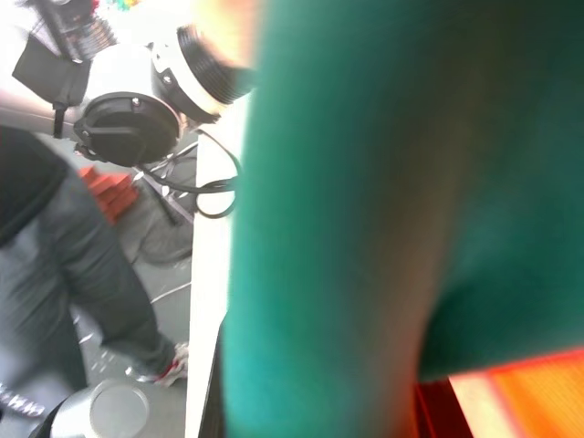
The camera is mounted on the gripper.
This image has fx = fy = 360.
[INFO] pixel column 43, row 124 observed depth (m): 0.268
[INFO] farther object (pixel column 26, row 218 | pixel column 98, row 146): pixel column 26, row 218
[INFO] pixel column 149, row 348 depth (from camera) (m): 0.965
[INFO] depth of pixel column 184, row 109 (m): 0.268
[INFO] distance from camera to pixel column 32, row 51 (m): 0.253
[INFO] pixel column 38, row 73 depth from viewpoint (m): 0.255
